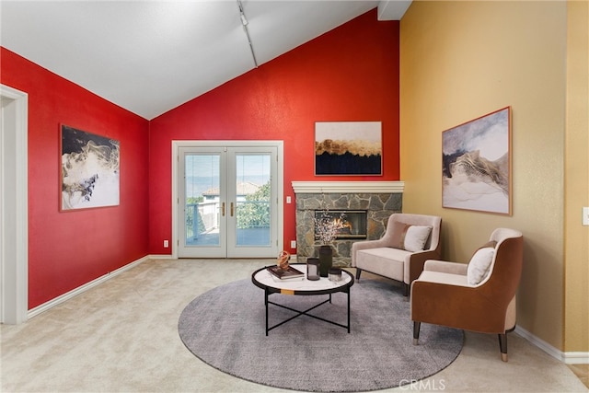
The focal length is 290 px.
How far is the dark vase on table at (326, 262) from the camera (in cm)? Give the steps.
Edge pixels: (325, 244), (325, 276)
Actual span ≈ 30.6 cm
Span in the image = 276 - 244 = 32 px
Distance = focal length * actual span / span in the image = 290 * 30.6 / 32 = 277.3 cm
